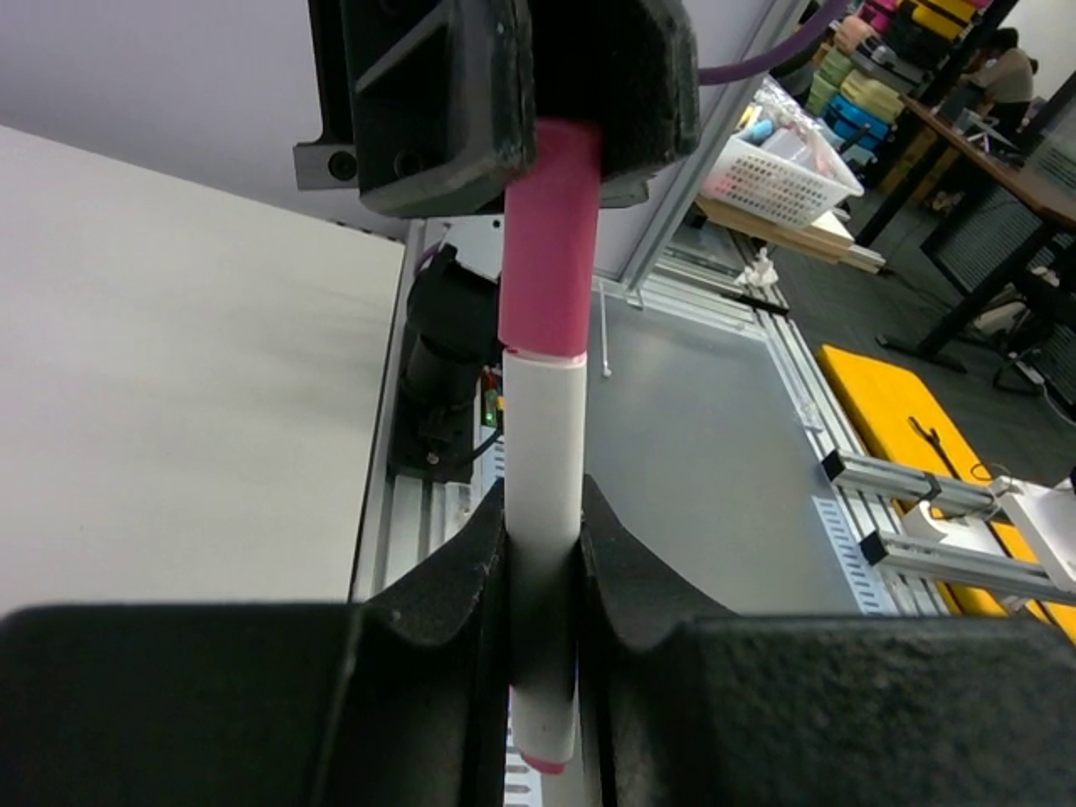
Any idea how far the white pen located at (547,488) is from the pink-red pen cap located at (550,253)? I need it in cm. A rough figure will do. 4 centimeters
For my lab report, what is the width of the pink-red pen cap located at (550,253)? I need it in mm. 13 millimeters
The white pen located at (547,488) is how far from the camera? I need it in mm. 102 millimeters
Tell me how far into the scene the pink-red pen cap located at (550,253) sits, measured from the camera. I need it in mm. 89 millimeters
